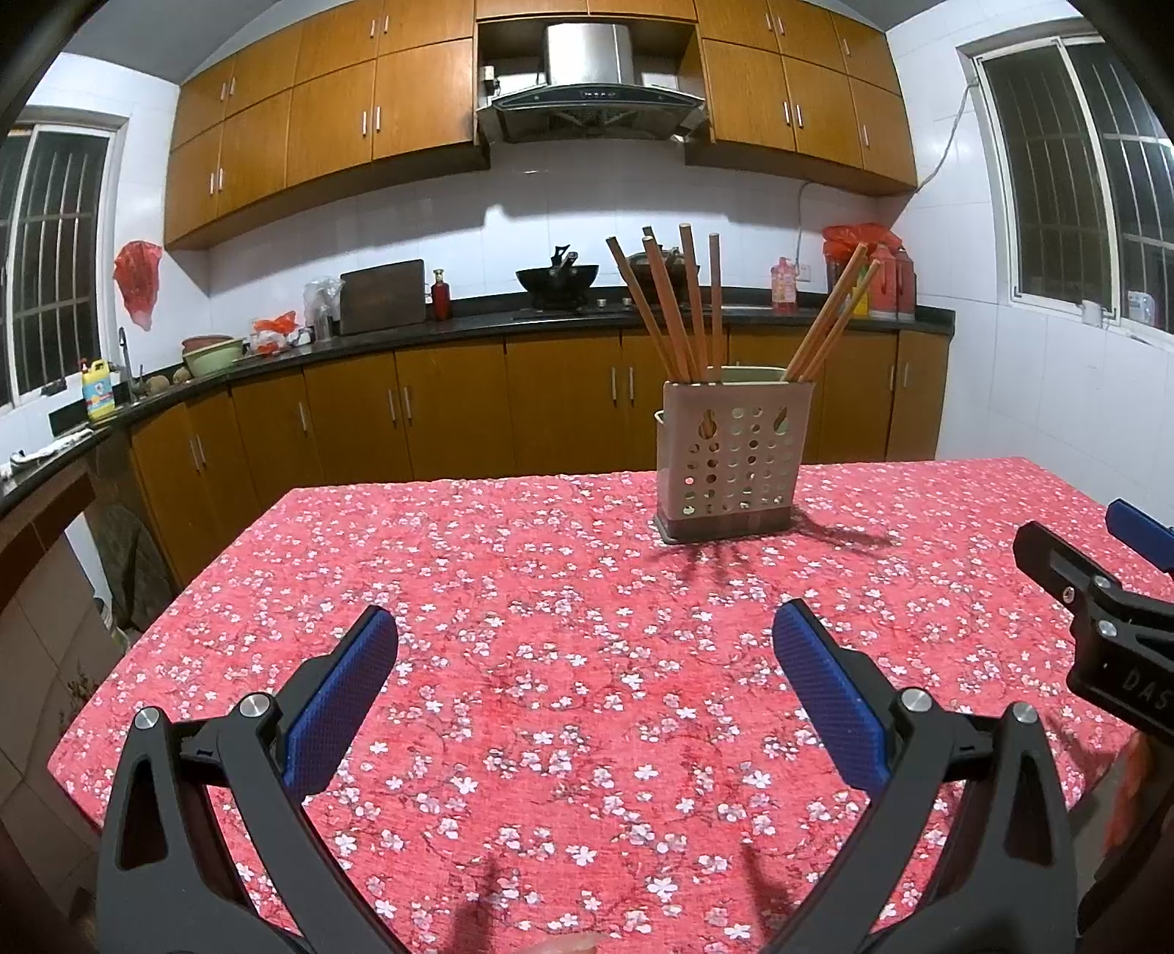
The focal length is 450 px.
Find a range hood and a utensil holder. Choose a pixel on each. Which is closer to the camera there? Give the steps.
Range hood: pixel (593, 97), depth ≈ 120.9 cm
Utensil holder: pixel (731, 439), depth ≈ 35.8 cm
Compare the depths: 35.8 < 120.9
Closer: utensil holder
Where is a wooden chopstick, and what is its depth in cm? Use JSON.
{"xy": [813, 369], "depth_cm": 33.7}
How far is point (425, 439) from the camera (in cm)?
150.5
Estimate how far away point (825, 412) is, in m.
1.584
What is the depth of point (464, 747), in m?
0.205
